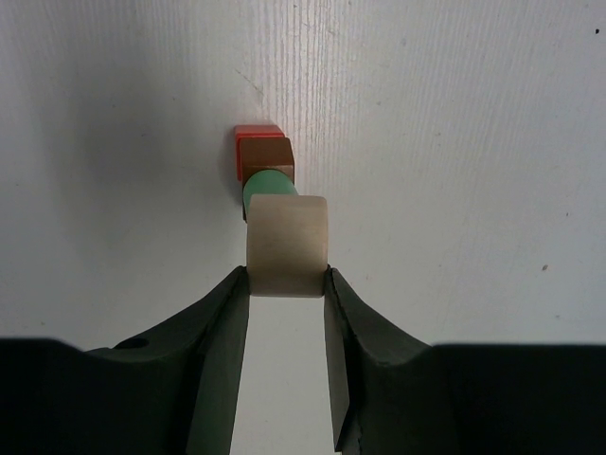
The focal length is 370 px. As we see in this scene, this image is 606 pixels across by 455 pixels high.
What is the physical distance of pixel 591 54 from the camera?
10.62 inches

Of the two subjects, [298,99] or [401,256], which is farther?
[401,256]

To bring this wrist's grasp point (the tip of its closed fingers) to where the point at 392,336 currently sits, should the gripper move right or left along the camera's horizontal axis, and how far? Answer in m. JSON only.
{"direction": "right", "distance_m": 0.025}

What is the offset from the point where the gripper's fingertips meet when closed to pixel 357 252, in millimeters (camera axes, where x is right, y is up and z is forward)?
(51, 1, 156)

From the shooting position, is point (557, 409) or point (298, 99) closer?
point (557, 409)

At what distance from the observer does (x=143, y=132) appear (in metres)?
0.237

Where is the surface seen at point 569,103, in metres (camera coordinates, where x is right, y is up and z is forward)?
(0.206, 0.100, 0.284)

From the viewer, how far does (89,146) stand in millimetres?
234

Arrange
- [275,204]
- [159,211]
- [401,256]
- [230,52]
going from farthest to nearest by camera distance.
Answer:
[401,256] > [159,211] > [230,52] > [275,204]

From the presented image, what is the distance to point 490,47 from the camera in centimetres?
25.4

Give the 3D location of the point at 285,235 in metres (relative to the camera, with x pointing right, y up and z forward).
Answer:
(-0.007, -0.001, 0.137)

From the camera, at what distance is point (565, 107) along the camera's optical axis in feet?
0.932

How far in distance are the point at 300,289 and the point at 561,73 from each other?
27.1 cm

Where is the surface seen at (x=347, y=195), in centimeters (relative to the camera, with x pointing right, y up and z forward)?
(3.4, 2.8, 28.2)

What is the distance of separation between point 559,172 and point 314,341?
25.6 centimetres

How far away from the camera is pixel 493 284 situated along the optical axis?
13.79 inches

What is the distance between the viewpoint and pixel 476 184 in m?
0.299

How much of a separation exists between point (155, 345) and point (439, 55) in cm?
26.0

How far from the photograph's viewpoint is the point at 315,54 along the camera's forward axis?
23.6 centimetres

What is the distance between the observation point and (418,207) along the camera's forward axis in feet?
0.979

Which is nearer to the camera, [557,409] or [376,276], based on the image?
[557,409]

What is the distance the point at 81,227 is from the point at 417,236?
25.5 centimetres

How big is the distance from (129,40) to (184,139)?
0.063 meters

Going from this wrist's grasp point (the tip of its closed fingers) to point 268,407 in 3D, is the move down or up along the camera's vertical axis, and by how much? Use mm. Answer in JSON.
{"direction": "down", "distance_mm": 154}

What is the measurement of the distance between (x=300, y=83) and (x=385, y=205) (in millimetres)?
113

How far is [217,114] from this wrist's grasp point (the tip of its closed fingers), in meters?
0.140

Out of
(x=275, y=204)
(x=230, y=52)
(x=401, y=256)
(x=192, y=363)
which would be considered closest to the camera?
(x=192, y=363)
